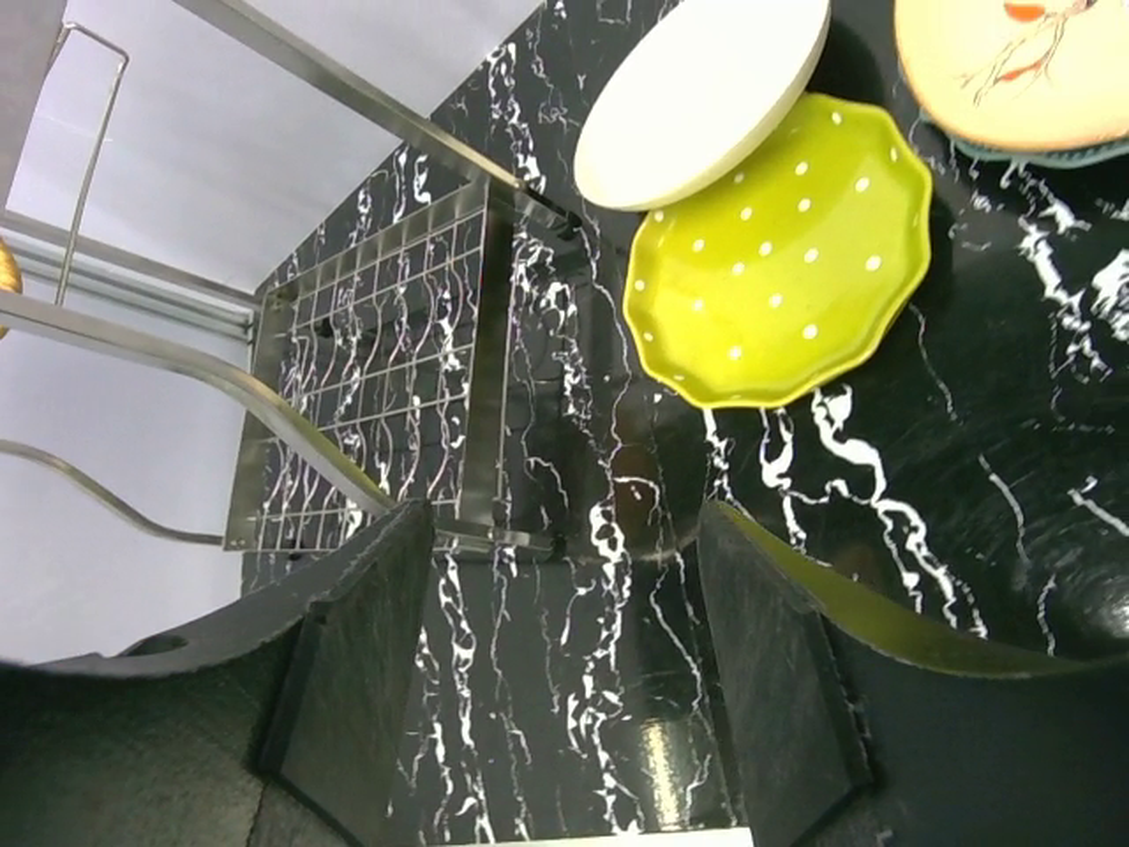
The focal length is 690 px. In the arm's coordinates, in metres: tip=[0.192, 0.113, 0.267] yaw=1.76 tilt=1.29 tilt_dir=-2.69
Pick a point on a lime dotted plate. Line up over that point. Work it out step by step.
Lime dotted plate: at (770, 281)
Spot straight below the gripper: (929, 593)
Offset right in the picture ≈ -0.058 m
Offset up in the picture ≈ 0.187 m
Picture right, in the arm's axes = (cos(yaw), sin(yaw)) = (cos(1.76), sin(1.76)) = (-0.188, 0.982)
Picture up, in the arm's axes = (-sin(yaw), cos(yaw)) = (-0.982, -0.188)
Move = offset right × picture right + offset up × picture up = -0.058 × (-0.188, 0.982) + 0.187 × (-0.982, -0.188) = (-0.173, -0.092) m
New position = tip + move = (0.192, 0.113) + (-0.173, -0.092) = (0.019, 0.021) m
Length of the move = √((-0.173)² + (-0.092)²) = 0.196 m
Lined up already (within 0.02 m)? 0.196 ≥ 0.02, so no
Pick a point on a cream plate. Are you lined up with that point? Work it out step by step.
Cream plate: at (711, 80)
Spot straight below the gripper: (929, 593)
Offset right in the picture ≈ -0.082 m
Offset up in the picture ≈ 0.356 m
Picture right, in the arm's axes = (cos(yaw), sin(yaw)) = (cos(1.76), sin(1.76)) = (-0.188, 0.982)
Picture up, in the arm's axes = (-sin(yaw), cos(yaw)) = (-0.982, -0.188)
Move = offset right × picture right + offset up × picture up = -0.082 × (-0.188, 0.982) + 0.356 × (-0.982, -0.188) = (-0.334, -0.147) m
New position = tip + move = (0.192, 0.113) + (-0.334, -0.147) = (-0.142, -0.034) m
Length of the move = √((-0.334)² + (-0.147)²) = 0.365 m
Lined up (within 0.02 m)? 0.365 ≥ 0.02, so no
